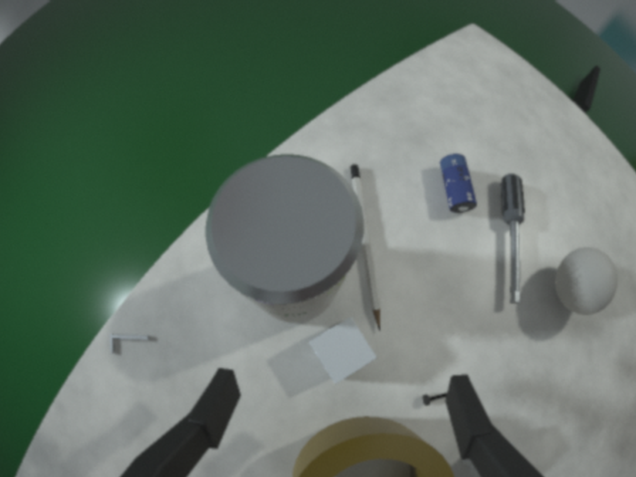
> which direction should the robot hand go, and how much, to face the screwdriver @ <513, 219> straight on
right 151 mm and up 42 mm
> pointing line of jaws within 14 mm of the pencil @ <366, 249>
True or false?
false
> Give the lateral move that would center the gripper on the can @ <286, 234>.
left 20 mm
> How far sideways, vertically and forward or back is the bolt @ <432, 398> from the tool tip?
right 63 mm, down 80 mm and forward 71 mm
